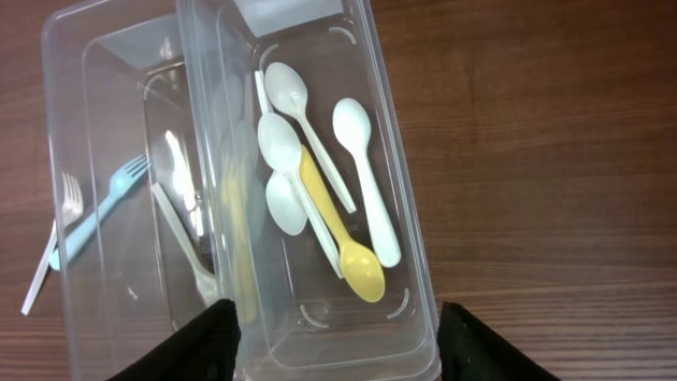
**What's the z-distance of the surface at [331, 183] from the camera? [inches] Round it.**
13in.

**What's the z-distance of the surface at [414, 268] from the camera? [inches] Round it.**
12in.

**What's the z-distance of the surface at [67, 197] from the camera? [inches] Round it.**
15in.

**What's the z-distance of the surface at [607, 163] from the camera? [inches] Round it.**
11in.

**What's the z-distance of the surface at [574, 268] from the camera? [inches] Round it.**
11in.

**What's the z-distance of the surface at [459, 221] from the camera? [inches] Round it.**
12in.

